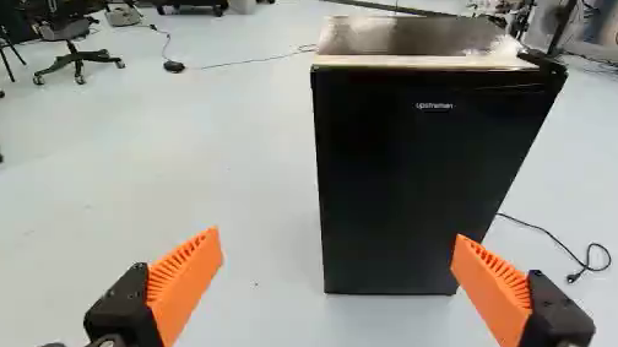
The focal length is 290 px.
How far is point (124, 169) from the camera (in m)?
1.50
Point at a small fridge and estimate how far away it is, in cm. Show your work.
Location: (428, 163)
Opposite edges: (315, 155), (526, 155)
Span in the image = 526 - 315 = 211 px
Actual span ≈ 44.8 cm
Depth = focal length * actual span / span in the image = 290 * 44.8 / 211 = 61.6 cm
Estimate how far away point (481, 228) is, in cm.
77.2
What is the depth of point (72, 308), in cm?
94.6
